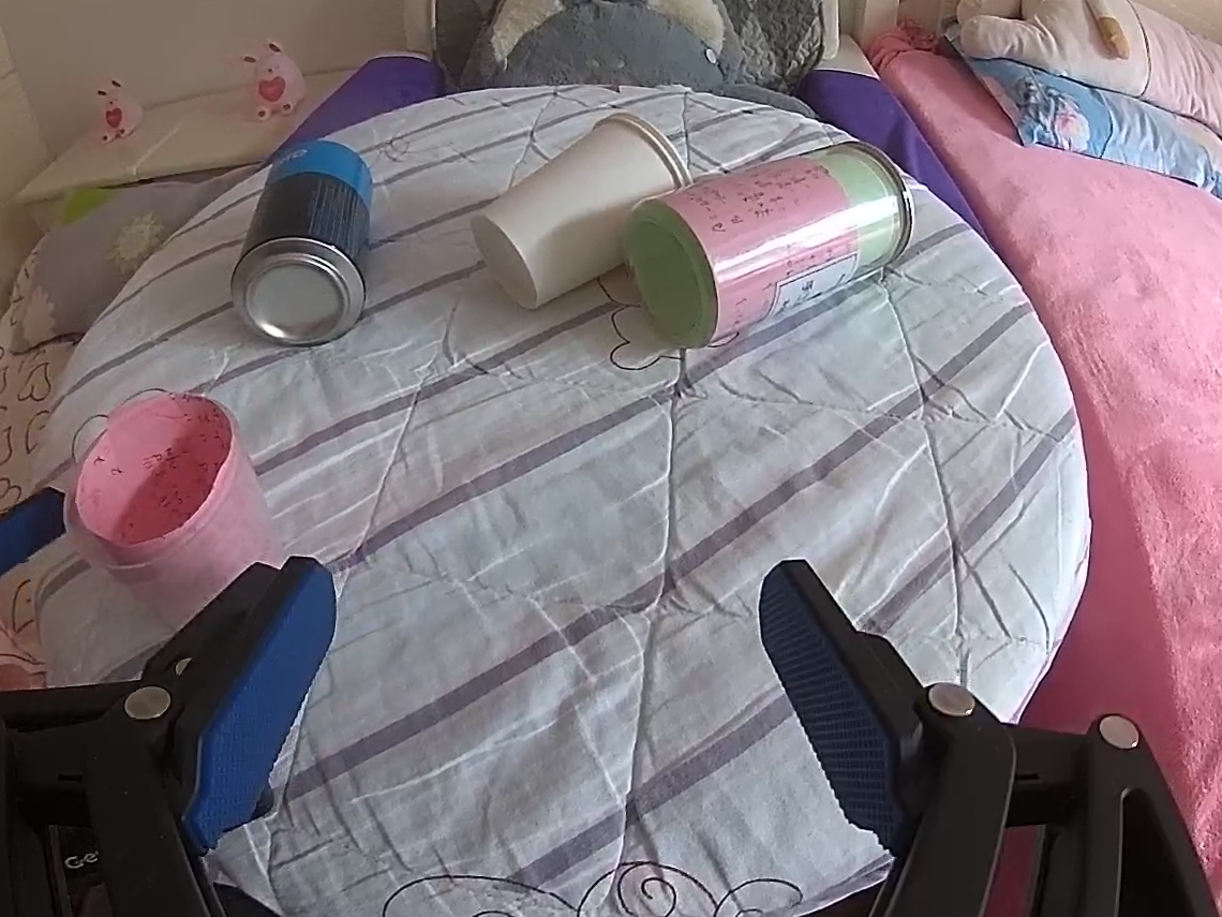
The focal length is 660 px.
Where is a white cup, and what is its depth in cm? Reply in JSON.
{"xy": [574, 210], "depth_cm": 29.1}
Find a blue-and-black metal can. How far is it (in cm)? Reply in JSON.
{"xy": [311, 242], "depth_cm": 27.9}
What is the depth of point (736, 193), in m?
0.260
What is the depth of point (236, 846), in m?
0.162
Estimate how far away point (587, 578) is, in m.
0.219
